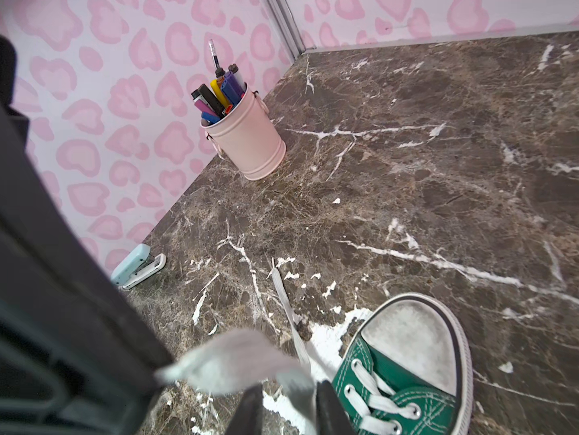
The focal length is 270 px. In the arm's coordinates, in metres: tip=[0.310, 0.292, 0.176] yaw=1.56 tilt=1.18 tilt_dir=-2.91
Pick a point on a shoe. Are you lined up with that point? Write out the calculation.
Shoe: pixel (403, 377)
Where the gripper would land, going straight down: (285, 396)
Offset right in the image ≈ 0.022 m
Offset up in the image ≈ 0.026 m
Image right, in the arm's axes = (cos(yaw), sin(yaw)) = (cos(1.56), sin(1.56)) = (0.011, 1.000)
Image up, in the arm's axes = (-sin(yaw), cos(yaw)) = (-1.000, 0.011)
Move = offset right × image right + offset up × image up = 0.022 × (0.011, 1.000) + 0.026 × (-1.000, 0.011) = (-0.026, 0.022) m
New position = tip + move = (0.310, 0.292) + (-0.026, 0.022) = (0.284, 0.314) m
Length of the move = √((-0.026)² + 0.022²) = 0.034 m
Lined up (within 0.02 m)? 0.034 ≥ 0.02, so no
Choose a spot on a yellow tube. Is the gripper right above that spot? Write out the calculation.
Yellow tube: pixel (213, 84)
Where the gripper would land, going straight down: (285, 396)
Offset right in the image ≈ -0.133 m
Offset up in the image ≈ 0.397 m
Image right, in the arm's axes = (cos(yaw), sin(yaw)) = (cos(1.56), sin(1.56)) = (0.011, 1.000)
Image up, in the arm's axes = (-sin(yaw), cos(yaw)) = (-1.000, 0.011)
Move = offset right × image right + offset up × image up = -0.133 × (0.011, 1.000) + 0.397 × (-1.000, 0.011) = (-0.398, -0.129) m
New position = tip + move = (0.310, 0.292) + (-0.398, -0.129) = (-0.088, 0.163) m
Length of the move = √((-0.398)² + (-0.129)²) = 0.418 m
Lined up (within 0.02 m)? 0.418 ≥ 0.02, so no
